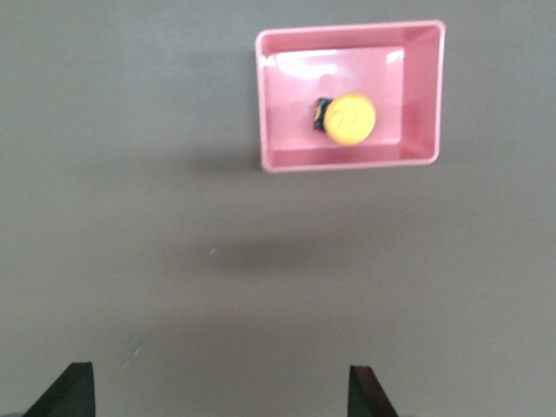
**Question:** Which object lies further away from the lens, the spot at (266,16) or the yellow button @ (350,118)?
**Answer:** spot at (266,16)

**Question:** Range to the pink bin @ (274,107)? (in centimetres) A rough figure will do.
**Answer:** 41

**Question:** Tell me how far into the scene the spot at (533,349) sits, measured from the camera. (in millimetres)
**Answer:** 494

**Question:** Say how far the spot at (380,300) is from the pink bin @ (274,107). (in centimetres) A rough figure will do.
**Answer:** 23

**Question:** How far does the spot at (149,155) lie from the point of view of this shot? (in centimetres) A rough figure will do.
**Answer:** 42

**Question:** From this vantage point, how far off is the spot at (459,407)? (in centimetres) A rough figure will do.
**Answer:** 51

